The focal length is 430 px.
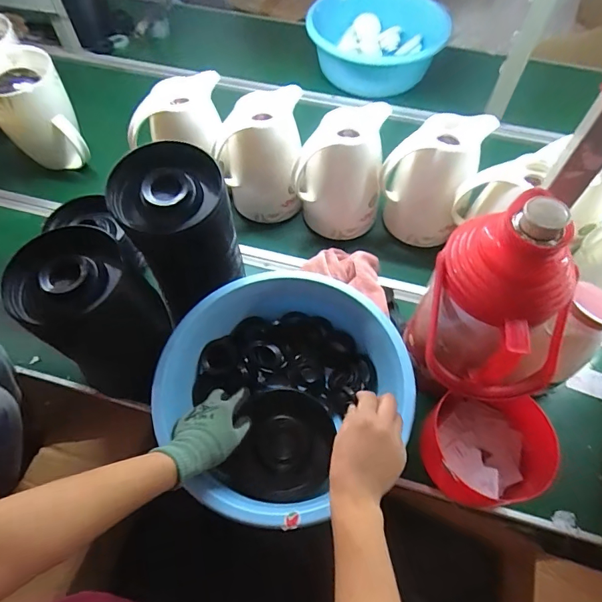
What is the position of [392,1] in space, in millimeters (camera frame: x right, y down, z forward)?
(240, -788, 1116)

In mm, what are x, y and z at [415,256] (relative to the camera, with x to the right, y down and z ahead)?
(240, -93, 891)

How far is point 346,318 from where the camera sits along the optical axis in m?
0.720

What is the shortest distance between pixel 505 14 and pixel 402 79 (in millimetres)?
630

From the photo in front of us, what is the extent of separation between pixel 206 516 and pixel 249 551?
0.103 m

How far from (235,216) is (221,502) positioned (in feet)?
1.979

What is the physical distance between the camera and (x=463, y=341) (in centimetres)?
60.3

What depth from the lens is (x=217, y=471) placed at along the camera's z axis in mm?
637

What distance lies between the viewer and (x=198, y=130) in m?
0.828

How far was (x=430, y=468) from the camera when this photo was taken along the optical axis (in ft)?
2.226

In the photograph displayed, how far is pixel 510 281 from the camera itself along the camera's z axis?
0.482m

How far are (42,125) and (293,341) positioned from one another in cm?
74.1

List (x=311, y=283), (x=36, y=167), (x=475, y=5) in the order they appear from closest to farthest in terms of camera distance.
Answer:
(x=311, y=283) → (x=36, y=167) → (x=475, y=5)

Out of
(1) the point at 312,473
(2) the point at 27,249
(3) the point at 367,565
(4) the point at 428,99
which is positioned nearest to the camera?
(3) the point at 367,565

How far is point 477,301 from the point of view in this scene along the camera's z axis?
20.03 inches

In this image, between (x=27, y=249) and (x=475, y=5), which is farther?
(x=475, y=5)

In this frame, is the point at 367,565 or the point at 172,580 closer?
the point at 367,565

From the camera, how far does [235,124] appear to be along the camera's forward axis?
759mm

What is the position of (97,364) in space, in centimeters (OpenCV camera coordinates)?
(-32.9, 10.2, 68.7)

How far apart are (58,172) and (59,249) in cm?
61.4

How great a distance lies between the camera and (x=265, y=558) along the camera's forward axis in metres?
0.772

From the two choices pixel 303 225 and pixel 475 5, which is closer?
pixel 303 225

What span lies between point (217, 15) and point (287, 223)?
91.5cm
